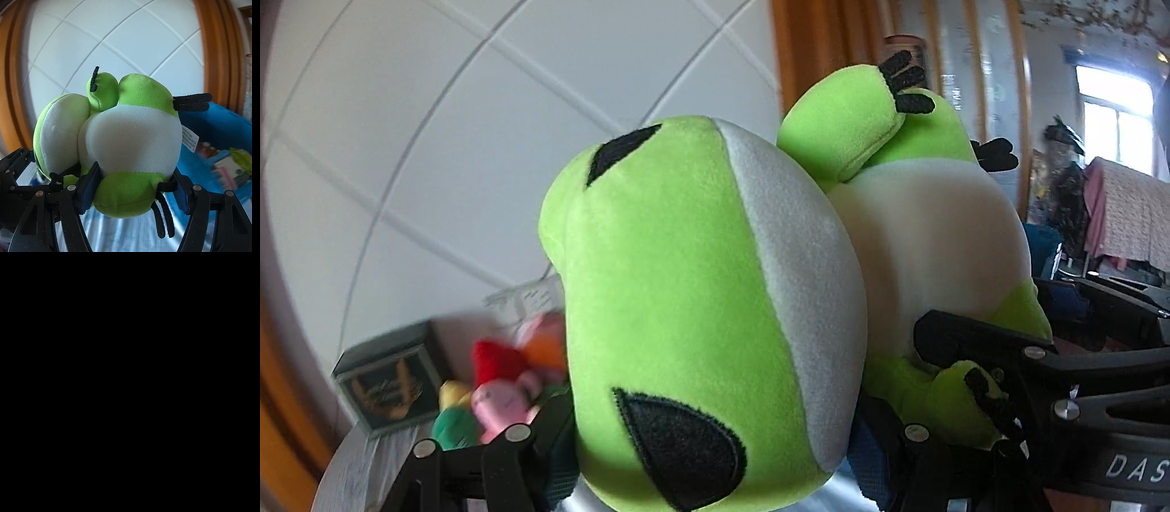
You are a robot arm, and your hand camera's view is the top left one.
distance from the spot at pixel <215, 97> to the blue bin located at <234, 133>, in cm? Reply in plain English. The Euclidean distance from the spot at pixel <215, 97> to the blue bin located at <234, 133> measures 42.8 cm.
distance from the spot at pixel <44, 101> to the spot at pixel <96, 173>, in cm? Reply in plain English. The Euclidean distance from the spot at pixel <44, 101> to the spot at pixel <96, 173> measures 94.8 cm.
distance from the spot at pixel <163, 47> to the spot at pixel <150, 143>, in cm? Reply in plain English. The Euclidean distance from the spot at pixel <163, 47> to the spot at pixel <150, 143> measures 83.3 cm.
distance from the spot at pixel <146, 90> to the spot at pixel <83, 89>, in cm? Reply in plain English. The Euclidean distance from the spot at pixel <146, 90> to the spot at pixel <83, 89> measures 76.8 cm.
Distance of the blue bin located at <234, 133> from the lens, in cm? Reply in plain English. The blue bin located at <234, 133> is at a depth of 38.4 cm.
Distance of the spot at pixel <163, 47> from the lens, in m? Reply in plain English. The spot at pixel <163, 47> has a depth from the camera of 0.666 m.
